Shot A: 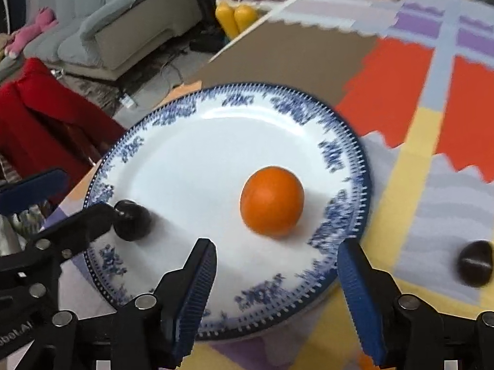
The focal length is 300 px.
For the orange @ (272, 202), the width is 1.4 inches.
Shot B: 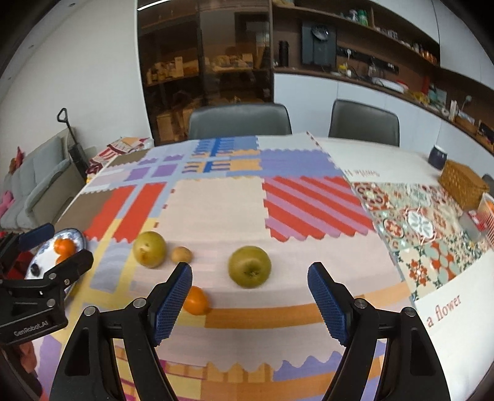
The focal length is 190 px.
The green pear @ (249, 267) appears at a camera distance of 7.6 inches.
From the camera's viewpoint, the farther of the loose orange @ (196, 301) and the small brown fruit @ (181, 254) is the small brown fruit.
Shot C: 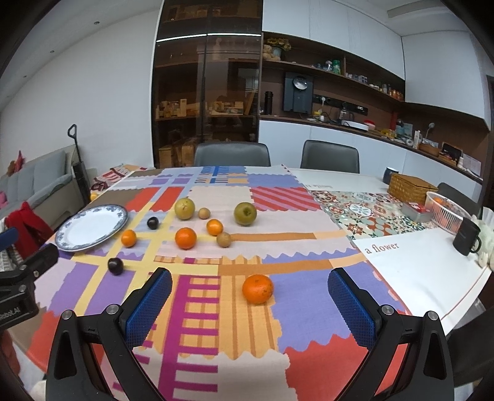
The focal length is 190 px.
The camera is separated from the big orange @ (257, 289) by 8.7 inches.
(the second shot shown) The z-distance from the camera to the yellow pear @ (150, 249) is 8.3 inches.
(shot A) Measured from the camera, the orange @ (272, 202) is 6.1 inches away.
